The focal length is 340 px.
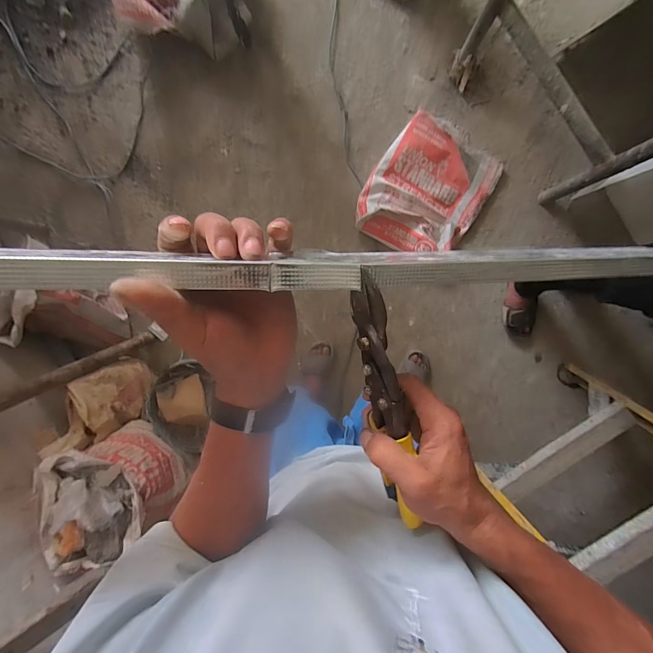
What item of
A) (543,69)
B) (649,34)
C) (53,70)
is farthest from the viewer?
(53,70)

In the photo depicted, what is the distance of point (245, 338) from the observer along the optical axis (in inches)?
10.04

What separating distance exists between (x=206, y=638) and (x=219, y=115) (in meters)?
1.539

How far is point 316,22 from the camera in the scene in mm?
1273

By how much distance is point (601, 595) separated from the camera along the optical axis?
27.6 centimetres

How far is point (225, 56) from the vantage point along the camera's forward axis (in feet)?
4.205

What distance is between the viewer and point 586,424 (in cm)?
120.3

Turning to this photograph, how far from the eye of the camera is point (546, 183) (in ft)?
4.362

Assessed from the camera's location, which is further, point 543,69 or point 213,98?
point 213,98

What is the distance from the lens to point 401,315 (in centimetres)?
139.8

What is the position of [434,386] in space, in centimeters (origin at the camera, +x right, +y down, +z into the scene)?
(45.3, 25.1, 140.6)

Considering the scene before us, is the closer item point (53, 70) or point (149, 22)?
point (149, 22)

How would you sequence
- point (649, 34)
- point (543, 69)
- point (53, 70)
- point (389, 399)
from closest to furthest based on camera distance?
point (389, 399) → point (543, 69) → point (649, 34) → point (53, 70)

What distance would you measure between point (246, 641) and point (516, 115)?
5.590 ft

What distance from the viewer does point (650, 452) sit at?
4.601 ft

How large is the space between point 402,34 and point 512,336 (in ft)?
4.082

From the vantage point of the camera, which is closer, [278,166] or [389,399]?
[389,399]

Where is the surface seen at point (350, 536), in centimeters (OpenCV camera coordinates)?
(2.4, 20.5, 32.9)

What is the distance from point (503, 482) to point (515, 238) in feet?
3.087

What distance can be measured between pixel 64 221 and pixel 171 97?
666mm

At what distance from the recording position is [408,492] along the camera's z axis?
25.9 centimetres

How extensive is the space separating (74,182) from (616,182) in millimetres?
2000

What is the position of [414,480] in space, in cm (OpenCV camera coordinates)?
(6.8, 11.9, 25.9)
